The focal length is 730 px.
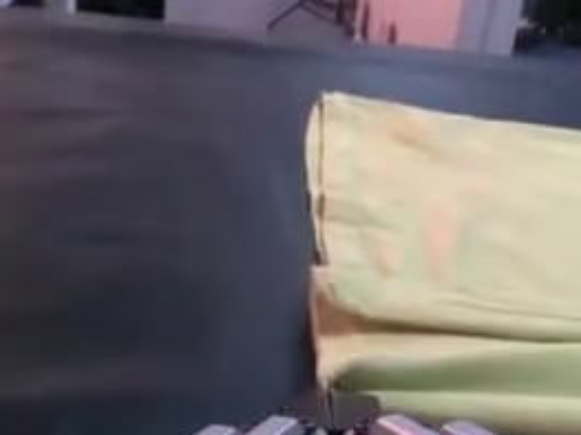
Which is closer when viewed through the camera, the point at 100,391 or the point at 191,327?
the point at 100,391

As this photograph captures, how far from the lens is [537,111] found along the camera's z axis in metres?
0.551

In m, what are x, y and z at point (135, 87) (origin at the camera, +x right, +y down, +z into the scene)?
(-0.108, -0.091, 0.513)

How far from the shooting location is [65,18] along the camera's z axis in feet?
2.045

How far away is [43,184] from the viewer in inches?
15.25

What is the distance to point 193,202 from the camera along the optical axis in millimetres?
387

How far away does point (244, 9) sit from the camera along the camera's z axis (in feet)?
12.058

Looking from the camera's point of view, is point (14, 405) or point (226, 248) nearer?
point (14, 405)

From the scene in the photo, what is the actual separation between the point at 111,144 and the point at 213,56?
6.90 inches

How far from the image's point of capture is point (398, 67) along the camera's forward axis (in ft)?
1.980

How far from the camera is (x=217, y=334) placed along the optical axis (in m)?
0.298

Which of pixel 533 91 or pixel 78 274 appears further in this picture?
pixel 533 91

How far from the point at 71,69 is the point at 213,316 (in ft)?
0.967

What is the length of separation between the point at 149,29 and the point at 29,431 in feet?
1.445

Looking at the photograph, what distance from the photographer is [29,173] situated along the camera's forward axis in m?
0.395

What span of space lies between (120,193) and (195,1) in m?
3.550

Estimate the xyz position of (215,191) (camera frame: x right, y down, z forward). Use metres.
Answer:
(-0.041, -0.014, 0.399)

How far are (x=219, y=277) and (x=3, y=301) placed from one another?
0.305 feet

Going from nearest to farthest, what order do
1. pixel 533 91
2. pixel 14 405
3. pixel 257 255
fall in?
pixel 14 405, pixel 257 255, pixel 533 91

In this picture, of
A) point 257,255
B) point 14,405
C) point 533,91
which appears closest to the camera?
point 14,405

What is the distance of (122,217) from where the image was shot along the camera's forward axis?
0.367 metres

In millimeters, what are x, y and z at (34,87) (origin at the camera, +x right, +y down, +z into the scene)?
(-174, -88, 495)

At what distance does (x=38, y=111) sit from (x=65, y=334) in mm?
222
